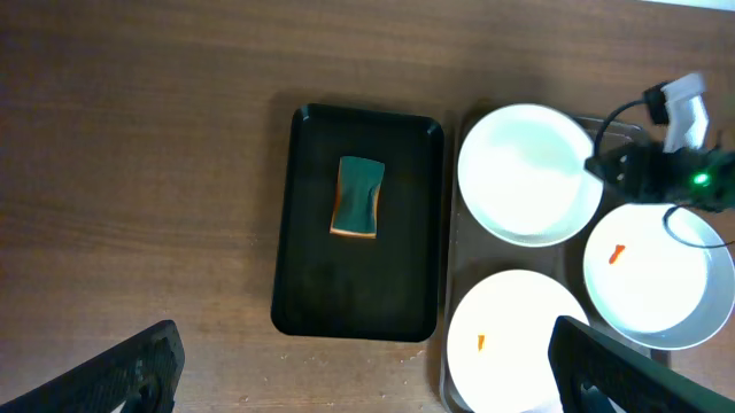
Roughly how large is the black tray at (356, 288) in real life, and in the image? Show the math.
Physical span: about 27.9 cm
Opposite edges: (351, 336), (376, 113)
Span in the image = sqrt((376 - 351)^2 + (336 - 113)^2) = 224 px
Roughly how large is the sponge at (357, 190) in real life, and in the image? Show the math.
Physical span: about 9.5 cm
Opposite edges: (352, 235), (362, 159)
Span in the image = sqrt((362 - 352)^2 + (235 - 159)^2) = 77 px
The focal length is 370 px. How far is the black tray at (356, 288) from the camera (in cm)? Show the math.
Distance from the camera = focal length * physical span / span in the image = 370 * 27.9 / 224 = 46.1 cm
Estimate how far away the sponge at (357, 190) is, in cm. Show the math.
Distance from the camera = focal length * physical span / span in the image = 370 * 9.5 / 77 = 45.6 cm
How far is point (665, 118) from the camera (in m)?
0.39
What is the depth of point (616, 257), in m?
0.51
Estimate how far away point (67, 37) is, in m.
0.47
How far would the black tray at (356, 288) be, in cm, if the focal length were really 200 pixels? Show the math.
Distance from the camera = focal length * physical span / span in the image = 200 * 27.9 / 224 = 24.9 cm
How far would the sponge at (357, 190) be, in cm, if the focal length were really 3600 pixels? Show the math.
Distance from the camera = focal length * physical span / span in the image = 3600 * 9.5 / 77 = 444.2 cm
